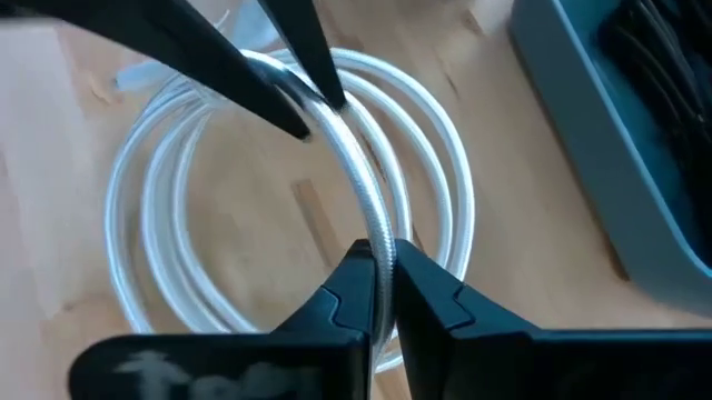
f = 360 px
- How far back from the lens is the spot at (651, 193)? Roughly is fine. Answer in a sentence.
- The depth at the spot at (651, 193) is 13 centimetres.
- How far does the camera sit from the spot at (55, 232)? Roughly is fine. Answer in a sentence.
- The spot at (55, 232) lies at roughly 18 centimetres from the camera.
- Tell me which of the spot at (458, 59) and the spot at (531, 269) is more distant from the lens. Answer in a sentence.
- Measured from the camera, the farther of the spot at (458, 59) and the spot at (531, 269) is the spot at (458, 59).
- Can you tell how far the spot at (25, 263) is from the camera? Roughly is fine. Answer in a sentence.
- From the look of it, the spot at (25, 263) is 17 centimetres from the camera.
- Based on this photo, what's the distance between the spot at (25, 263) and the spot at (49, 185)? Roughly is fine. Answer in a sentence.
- The distance separating the spot at (25, 263) and the spot at (49, 185) is roughly 4 centimetres.
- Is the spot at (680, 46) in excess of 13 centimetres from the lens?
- Yes
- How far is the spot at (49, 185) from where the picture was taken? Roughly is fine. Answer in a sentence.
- From the look of it, the spot at (49, 185) is 18 centimetres from the camera.
